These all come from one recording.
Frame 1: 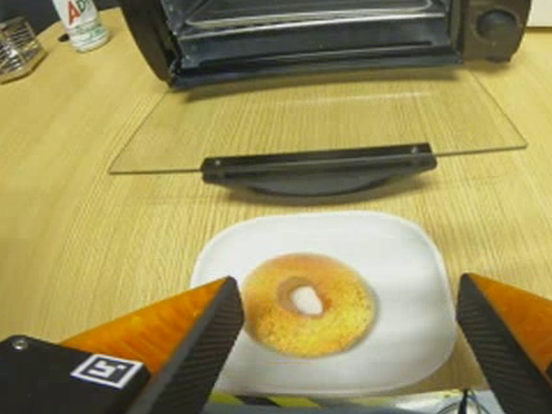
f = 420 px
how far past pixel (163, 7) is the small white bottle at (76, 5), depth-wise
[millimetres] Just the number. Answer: 198
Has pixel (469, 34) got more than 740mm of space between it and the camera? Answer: no
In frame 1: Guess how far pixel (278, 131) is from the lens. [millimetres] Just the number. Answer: 356
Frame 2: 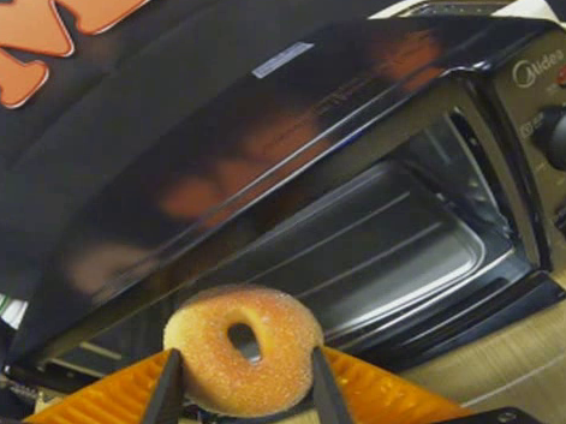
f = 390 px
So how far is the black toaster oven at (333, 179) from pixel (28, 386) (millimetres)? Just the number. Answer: 234
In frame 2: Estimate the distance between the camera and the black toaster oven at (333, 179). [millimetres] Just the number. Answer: 157
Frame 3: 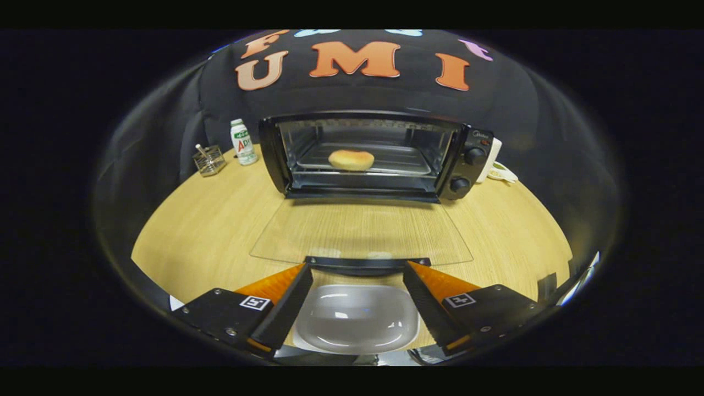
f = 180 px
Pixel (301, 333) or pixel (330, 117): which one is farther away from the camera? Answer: pixel (330, 117)
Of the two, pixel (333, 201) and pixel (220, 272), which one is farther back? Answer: pixel (333, 201)
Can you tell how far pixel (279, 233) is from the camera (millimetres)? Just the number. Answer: 275
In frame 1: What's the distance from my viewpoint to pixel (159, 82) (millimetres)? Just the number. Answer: 454
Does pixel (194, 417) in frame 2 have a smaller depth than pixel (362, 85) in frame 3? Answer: yes
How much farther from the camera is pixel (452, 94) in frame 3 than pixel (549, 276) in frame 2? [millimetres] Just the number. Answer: 376
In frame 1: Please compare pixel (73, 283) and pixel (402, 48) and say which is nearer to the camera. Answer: pixel (73, 283)
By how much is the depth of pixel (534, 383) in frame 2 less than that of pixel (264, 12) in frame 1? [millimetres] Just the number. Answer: 198
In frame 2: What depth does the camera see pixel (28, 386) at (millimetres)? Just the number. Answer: 189
